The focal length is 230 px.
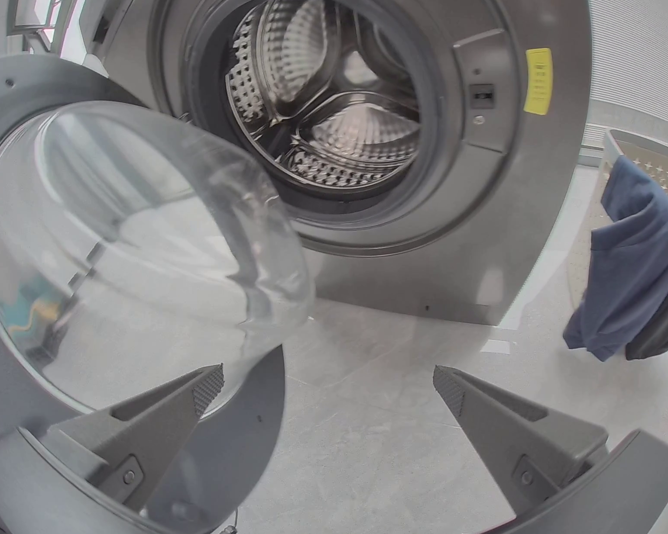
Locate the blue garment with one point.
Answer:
(633, 262)

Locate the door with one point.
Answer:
(123,243)

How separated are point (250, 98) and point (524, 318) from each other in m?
0.82

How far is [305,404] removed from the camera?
0.49 metres

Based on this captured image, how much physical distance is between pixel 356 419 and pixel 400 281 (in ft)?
1.03

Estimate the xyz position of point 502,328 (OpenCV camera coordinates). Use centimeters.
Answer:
(38.2, 14.3, 43.7)

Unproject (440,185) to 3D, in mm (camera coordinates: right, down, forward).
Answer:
(118, -88, 228)

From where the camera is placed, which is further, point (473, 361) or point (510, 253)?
point (473, 361)

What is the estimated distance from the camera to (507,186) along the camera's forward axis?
190mm

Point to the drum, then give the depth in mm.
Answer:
[323, 96], 428 mm

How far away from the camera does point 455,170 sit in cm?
20.5

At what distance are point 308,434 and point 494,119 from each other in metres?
0.62

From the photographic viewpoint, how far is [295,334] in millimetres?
616

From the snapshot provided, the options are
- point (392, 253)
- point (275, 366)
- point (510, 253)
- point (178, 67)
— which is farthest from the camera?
point (275, 366)

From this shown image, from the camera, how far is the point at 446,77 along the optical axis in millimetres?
135

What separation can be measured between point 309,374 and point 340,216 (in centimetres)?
40.4

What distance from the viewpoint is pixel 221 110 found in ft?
0.85

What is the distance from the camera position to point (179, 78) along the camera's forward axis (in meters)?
0.18

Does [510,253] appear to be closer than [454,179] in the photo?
No

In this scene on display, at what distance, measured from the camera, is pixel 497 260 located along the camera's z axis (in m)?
0.28
